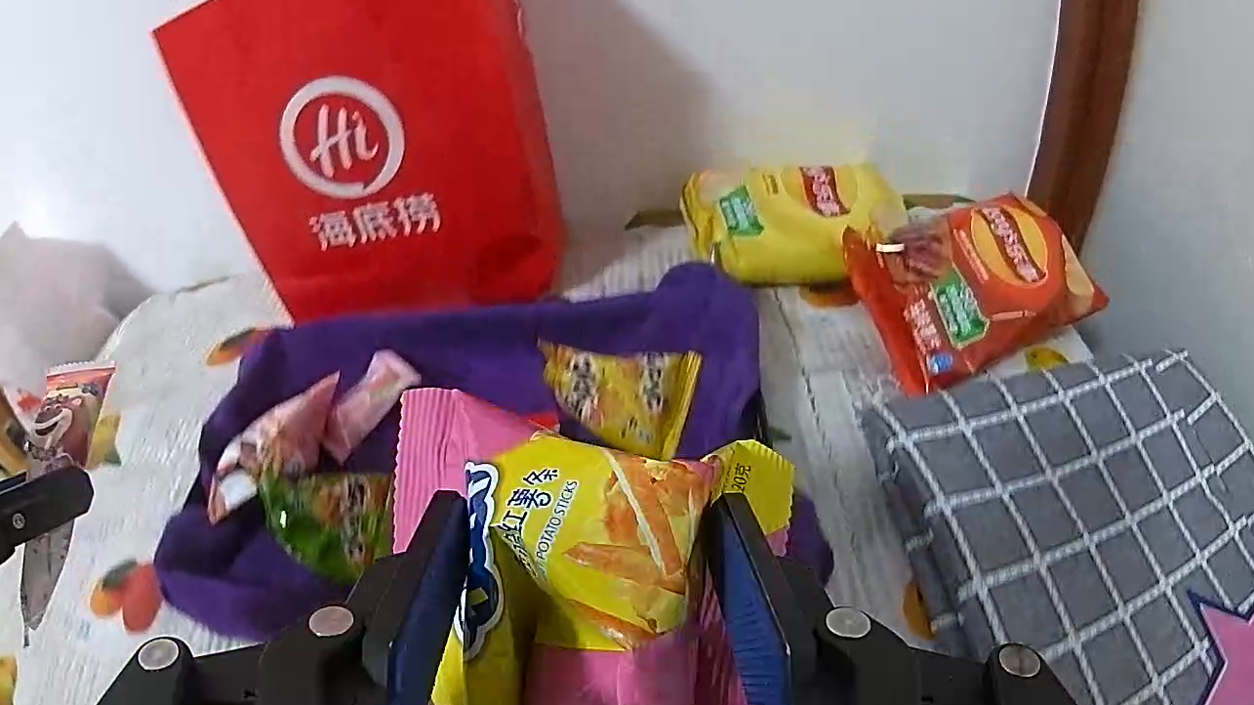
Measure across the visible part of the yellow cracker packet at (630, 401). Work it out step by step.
Actual size ~ 7.3 cm
Endpoints: (555, 396), (689, 406)
Size in pixels = sqrt((689 - 555)**2 + (406 - 396)**2) = 134 px
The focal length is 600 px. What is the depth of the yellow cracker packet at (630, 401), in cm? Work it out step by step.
Depth = focal length * actual size / size in pixels = 600 * 7.3 / 134 = 32.7 cm
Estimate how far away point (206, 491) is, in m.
0.301
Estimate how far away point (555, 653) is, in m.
0.098
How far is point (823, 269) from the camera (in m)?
0.397
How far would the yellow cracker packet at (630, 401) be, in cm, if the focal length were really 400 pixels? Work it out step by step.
Depth = focal length * actual size / size in pixels = 400 * 7.3 / 134 = 21.8 cm
